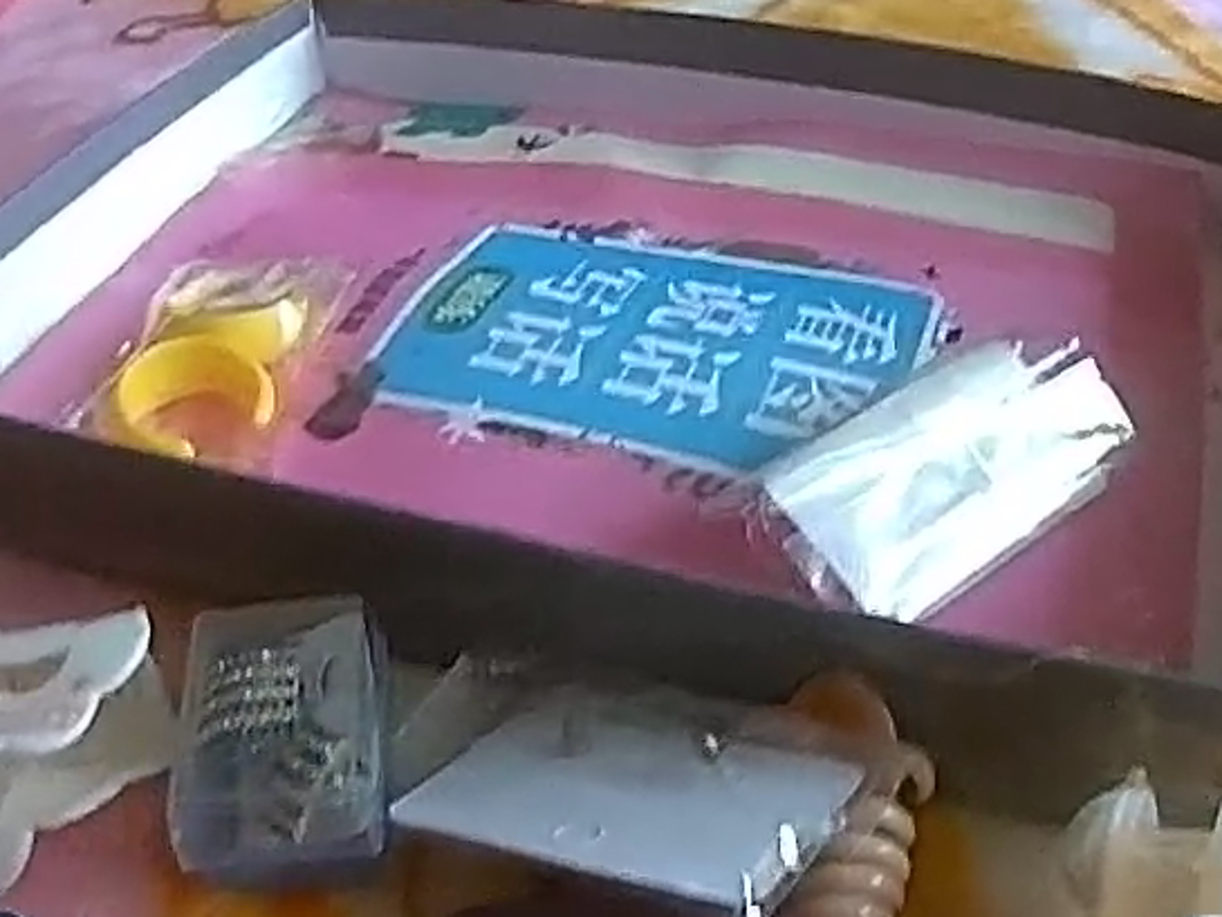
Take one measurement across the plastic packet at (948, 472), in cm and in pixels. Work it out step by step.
Real size: about 4.0 cm
Edge pixels: (894, 390), (1007, 560)
Apparent size = sqrt((1007 - 894)^2 + (560 - 390)^2) = 204 px
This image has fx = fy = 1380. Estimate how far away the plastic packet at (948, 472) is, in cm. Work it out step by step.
Distance = focal length * real size / apparent size = 1380 * 4.0 / 204 = 27.1 cm
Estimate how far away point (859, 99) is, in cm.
37.7
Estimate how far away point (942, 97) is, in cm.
36.9
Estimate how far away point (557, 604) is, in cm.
22.1
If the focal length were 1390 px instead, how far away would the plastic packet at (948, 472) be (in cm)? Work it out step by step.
Distance = focal length * real size / apparent size = 1390 * 4.0 / 204 = 27.3 cm
